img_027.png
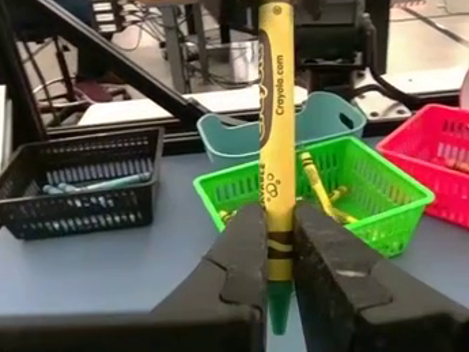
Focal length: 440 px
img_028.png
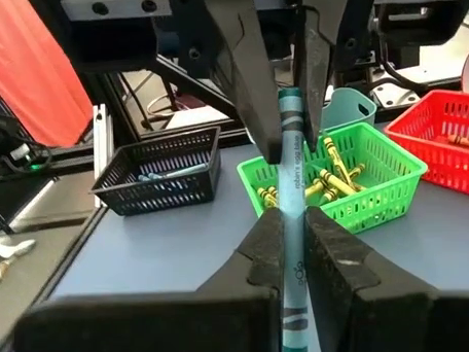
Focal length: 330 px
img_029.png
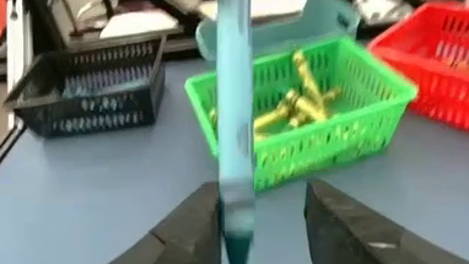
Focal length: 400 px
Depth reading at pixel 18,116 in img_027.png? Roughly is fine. approximately 19in
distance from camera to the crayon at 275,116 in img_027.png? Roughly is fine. approximately 4in
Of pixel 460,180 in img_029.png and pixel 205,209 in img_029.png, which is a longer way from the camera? pixel 460,180 in img_029.png
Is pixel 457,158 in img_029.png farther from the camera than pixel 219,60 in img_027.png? no
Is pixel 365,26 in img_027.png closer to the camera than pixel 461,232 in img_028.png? no
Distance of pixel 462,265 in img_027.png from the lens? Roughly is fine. approximately 13in
